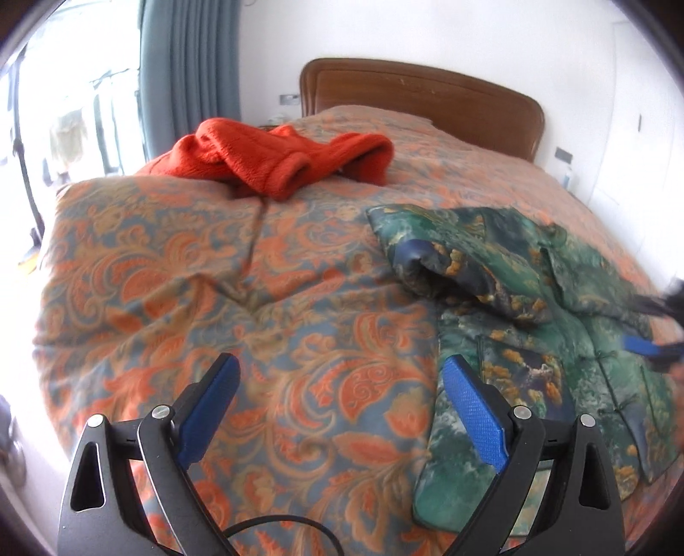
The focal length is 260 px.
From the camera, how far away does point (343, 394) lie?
19.9 centimetres

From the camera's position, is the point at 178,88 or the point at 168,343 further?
the point at 178,88

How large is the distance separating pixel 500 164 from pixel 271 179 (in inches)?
47.90

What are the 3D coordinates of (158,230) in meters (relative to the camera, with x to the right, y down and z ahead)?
(-0.213, -0.059, 0.248)

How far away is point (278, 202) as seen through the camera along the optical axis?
45.8 cm

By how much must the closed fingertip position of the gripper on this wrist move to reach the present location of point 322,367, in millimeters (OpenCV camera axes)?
(-16, 39, 87)

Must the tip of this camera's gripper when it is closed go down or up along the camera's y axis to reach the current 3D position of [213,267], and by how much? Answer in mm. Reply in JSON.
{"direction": "up", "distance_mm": 49}

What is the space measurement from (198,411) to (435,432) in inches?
6.81

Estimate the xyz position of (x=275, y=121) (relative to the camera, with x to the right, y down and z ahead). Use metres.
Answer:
(-0.537, -1.319, 1.827)

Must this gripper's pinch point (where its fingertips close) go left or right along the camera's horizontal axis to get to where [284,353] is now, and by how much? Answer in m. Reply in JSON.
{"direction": "left", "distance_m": 0.051}

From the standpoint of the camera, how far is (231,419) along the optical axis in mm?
173

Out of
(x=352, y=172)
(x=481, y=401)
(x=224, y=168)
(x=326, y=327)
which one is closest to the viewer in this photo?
(x=481, y=401)

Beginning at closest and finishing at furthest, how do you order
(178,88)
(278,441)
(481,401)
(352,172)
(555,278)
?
(481,401) < (278,441) < (555,278) < (352,172) < (178,88)

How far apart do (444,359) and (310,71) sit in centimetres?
206.3

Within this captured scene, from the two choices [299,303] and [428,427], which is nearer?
[428,427]

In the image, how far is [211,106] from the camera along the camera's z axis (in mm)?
1468

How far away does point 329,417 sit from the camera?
185 millimetres

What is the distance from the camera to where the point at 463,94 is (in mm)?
1335

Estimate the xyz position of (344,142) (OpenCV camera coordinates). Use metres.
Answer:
(0.008, -0.327, 0.556)

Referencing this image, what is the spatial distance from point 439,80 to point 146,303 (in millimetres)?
1998

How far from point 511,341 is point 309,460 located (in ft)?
0.717

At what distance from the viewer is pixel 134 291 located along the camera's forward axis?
0.204 meters

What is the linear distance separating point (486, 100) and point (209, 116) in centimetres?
202.1

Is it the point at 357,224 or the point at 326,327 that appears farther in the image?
the point at 357,224

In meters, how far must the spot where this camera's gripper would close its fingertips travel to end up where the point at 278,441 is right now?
0.106

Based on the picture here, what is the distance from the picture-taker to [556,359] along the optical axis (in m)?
0.200

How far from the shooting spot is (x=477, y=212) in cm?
43.8
